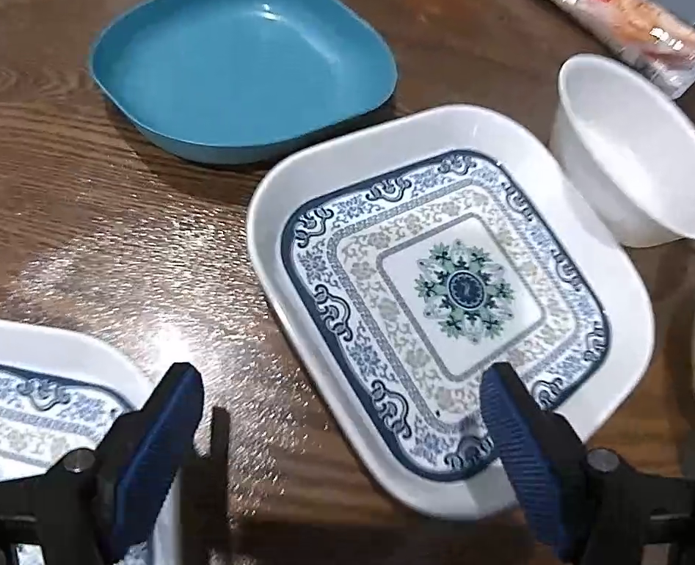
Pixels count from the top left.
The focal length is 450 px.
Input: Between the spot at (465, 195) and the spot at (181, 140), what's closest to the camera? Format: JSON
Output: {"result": "spot at (181, 140)"}
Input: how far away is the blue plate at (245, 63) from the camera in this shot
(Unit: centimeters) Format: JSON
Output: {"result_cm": 20.3}
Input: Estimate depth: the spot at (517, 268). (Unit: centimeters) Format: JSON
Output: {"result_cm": 18.4}
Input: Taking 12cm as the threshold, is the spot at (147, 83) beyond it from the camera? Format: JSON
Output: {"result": true}
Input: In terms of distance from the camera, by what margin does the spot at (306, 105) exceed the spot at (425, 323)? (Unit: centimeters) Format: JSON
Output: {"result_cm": 3.3}
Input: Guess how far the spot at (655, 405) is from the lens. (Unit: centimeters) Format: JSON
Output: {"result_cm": 17.3}
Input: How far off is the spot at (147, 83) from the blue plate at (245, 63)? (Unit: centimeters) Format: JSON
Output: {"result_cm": 5.0}
